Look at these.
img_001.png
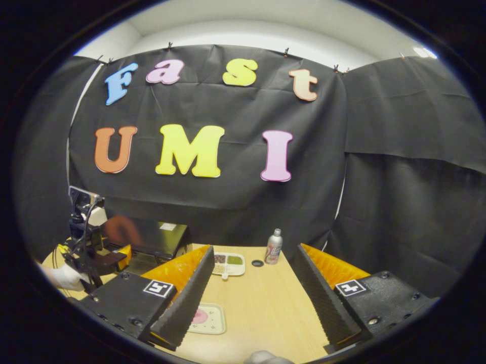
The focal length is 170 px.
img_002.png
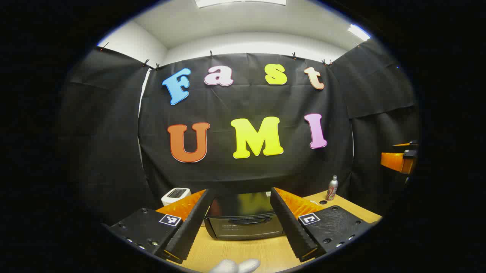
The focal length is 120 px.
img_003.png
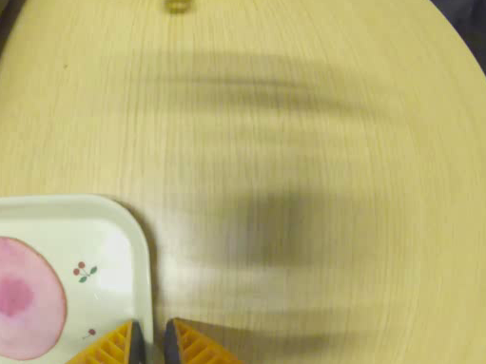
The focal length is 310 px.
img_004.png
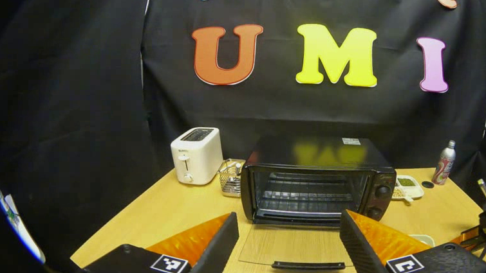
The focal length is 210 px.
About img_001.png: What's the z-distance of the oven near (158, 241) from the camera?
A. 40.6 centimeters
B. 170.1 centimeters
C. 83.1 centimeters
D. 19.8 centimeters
A. 40.6 centimeters
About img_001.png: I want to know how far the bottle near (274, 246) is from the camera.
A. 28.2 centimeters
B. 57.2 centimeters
B. 57.2 centimeters
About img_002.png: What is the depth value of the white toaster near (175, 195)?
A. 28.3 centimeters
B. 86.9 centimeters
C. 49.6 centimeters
C. 49.6 centimeters
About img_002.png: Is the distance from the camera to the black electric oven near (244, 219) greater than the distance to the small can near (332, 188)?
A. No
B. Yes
A. No
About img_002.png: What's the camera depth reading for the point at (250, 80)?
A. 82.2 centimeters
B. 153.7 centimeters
A. 82.2 centimeters
